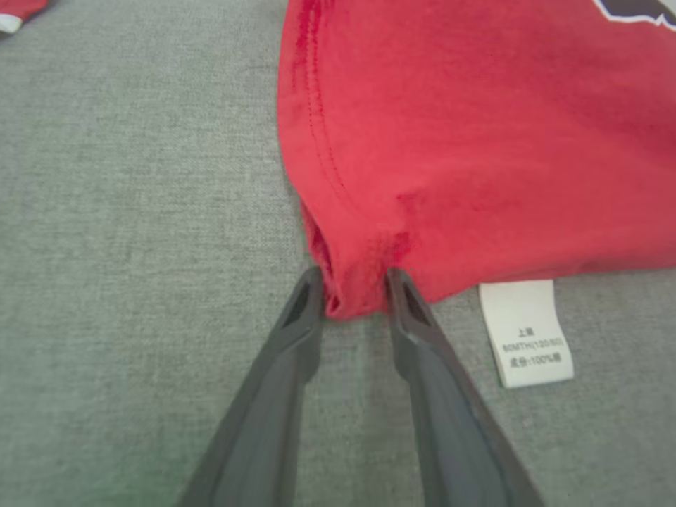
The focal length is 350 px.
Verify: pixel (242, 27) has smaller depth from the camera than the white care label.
nope
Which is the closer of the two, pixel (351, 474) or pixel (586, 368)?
pixel (351, 474)
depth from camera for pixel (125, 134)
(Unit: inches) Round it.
5
